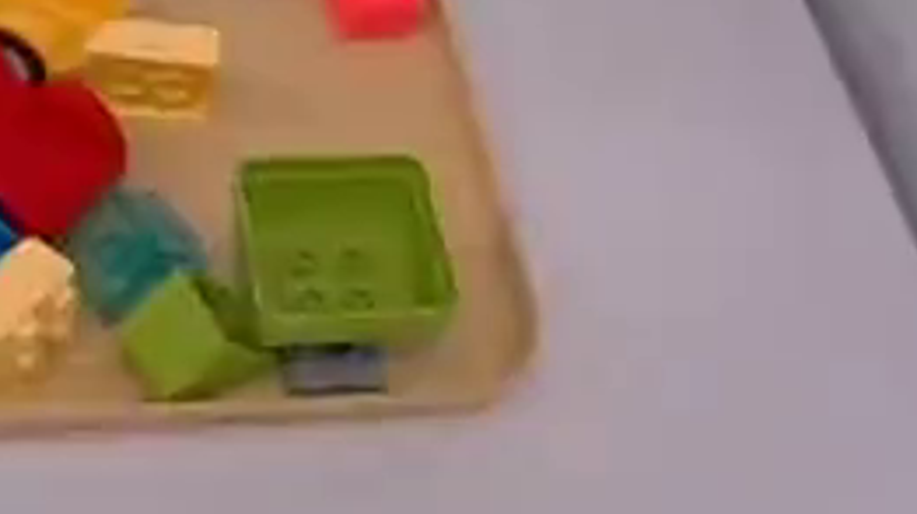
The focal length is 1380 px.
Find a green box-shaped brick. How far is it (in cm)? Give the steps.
Pixel: (348, 253)
Edges: (235, 255), (445, 248)
Span in the image = √((445 - 235)² + (255 - 248)²) = 210 px
Physical span ≈ 6.7 cm
Distance = focal length × physical span / span in the image = 1380 × 6.7 / 210 = 44.0 cm
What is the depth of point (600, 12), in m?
0.589
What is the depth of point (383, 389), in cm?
44.7
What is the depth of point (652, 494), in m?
0.447
